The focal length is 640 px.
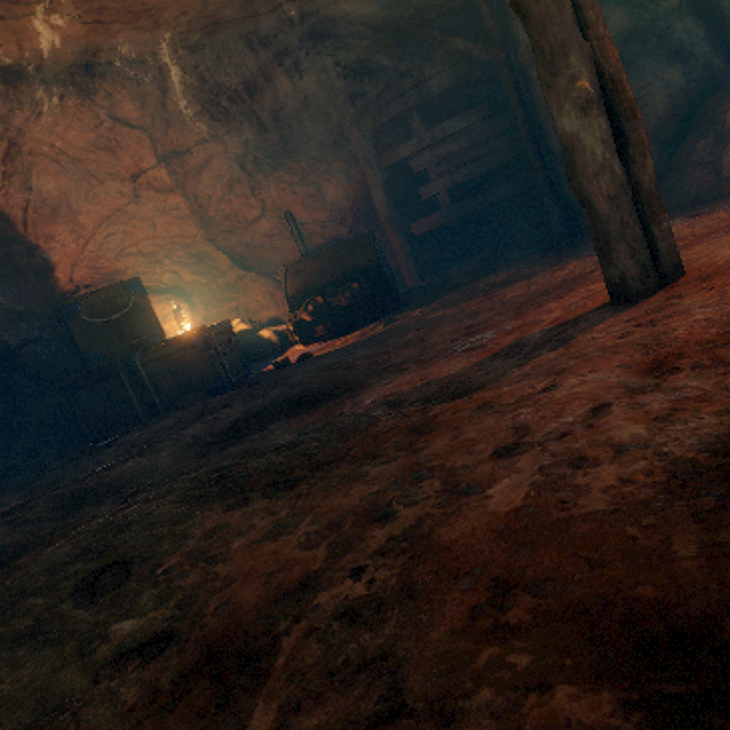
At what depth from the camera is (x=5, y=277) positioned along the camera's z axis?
1113cm

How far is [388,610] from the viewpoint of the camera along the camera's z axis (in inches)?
63.6

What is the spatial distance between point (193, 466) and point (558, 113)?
3393 mm

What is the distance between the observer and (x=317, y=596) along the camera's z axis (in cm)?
181

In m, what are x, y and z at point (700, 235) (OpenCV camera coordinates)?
(3.03, -1.17, 5.47)

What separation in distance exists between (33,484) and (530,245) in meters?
8.16

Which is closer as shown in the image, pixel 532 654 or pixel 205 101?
pixel 532 654

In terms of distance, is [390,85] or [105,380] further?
[390,85]

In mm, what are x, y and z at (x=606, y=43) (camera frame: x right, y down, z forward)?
(1587, -2110, 3985)

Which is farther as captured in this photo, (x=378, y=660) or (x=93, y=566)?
(x=93, y=566)

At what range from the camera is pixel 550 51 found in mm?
3912

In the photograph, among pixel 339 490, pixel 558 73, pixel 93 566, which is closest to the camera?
pixel 339 490

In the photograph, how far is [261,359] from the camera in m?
10.1

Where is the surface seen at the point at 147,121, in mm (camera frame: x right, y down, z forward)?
(-3607, -4120, 10989)

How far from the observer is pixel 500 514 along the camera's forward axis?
1.84 m

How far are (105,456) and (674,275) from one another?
5224 mm

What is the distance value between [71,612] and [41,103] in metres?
9.62

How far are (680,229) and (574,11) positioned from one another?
2.94 meters

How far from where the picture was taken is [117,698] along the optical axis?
1.75 metres

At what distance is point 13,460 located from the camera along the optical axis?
29.1 ft

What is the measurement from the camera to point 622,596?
135cm

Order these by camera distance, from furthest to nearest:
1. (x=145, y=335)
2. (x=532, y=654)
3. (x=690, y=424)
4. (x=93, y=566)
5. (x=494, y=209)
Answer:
(x=494, y=209)
(x=145, y=335)
(x=93, y=566)
(x=690, y=424)
(x=532, y=654)

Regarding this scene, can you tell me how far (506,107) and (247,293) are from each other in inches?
240
